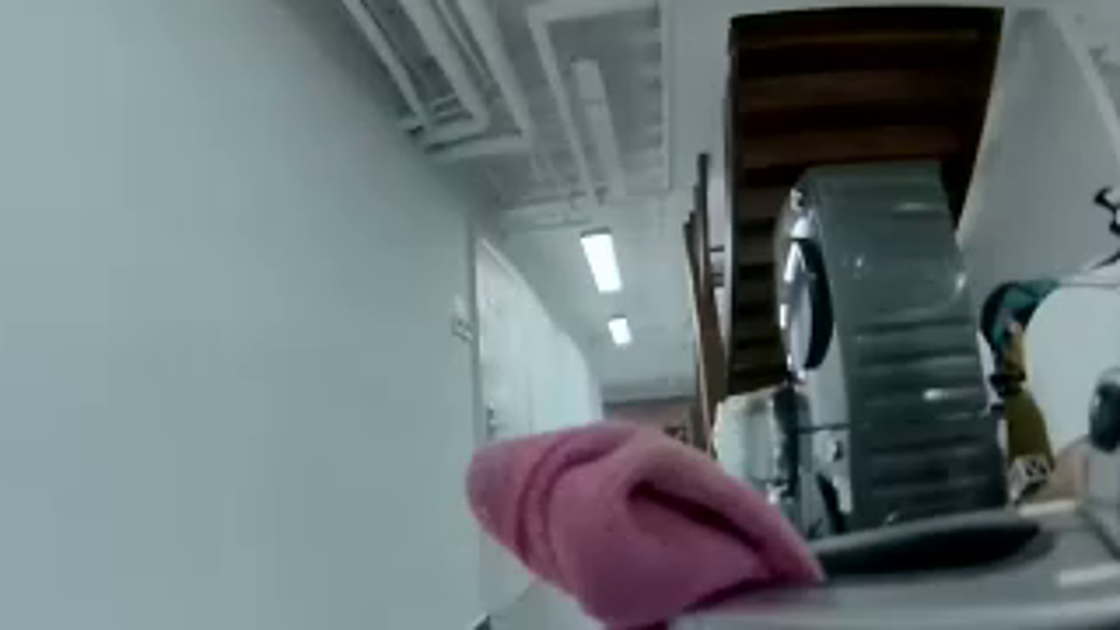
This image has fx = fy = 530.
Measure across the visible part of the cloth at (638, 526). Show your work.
Physical size ≈ 4.1 cm
Endpoints: (577, 602), (698, 453)
Size in pixels = √((698 - 577)² + (602 - 453)²) = 192 px
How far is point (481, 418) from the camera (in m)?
2.547
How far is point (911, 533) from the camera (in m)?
0.122
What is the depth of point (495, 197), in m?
2.987
